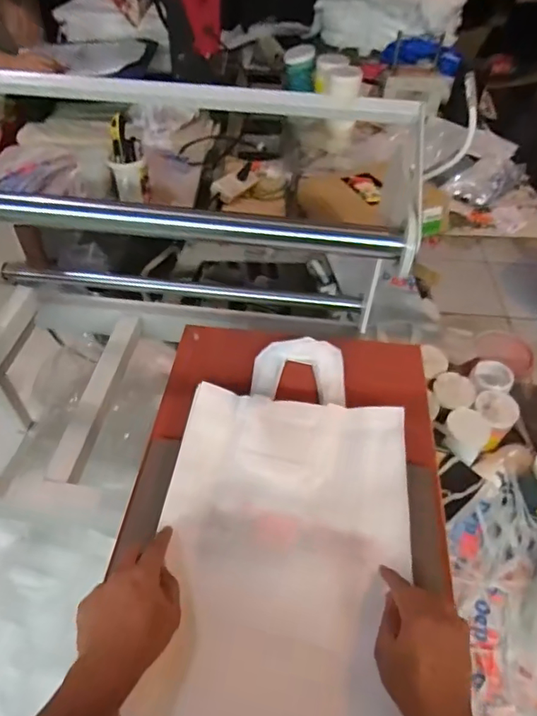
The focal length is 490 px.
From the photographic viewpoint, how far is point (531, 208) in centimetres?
122.3

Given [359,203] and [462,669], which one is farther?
[359,203]

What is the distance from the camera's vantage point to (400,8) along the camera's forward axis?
2029 mm

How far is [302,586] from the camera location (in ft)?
1.849

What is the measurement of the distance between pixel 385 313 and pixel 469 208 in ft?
1.278

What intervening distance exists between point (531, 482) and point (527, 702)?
1.373 feet

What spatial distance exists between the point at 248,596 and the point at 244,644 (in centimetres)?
4.9

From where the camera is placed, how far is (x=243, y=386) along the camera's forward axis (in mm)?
815

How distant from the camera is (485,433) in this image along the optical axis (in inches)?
44.32

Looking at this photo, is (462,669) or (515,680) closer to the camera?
(462,669)

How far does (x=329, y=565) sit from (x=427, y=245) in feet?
7.587

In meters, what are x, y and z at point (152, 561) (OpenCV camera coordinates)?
(-0.125, 0.218, 0.529)

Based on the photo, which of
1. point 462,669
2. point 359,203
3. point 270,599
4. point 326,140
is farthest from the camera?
point 326,140

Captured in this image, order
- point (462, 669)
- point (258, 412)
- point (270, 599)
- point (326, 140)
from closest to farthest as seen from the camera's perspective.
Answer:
point (462, 669) < point (270, 599) < point (258, 412) < point (326, 140)

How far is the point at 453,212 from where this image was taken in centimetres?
119.8

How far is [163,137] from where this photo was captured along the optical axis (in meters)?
1.482

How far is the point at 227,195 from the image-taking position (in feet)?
3.973

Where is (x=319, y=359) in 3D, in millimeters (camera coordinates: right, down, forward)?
(82, 2, 796)

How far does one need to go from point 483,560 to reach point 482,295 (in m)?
1.767

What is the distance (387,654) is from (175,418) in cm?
41.8

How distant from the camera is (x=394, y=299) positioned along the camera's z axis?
154.9cm

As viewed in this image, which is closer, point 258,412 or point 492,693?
point 258,412

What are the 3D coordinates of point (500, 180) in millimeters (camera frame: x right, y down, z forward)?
(603, -461, 1277)
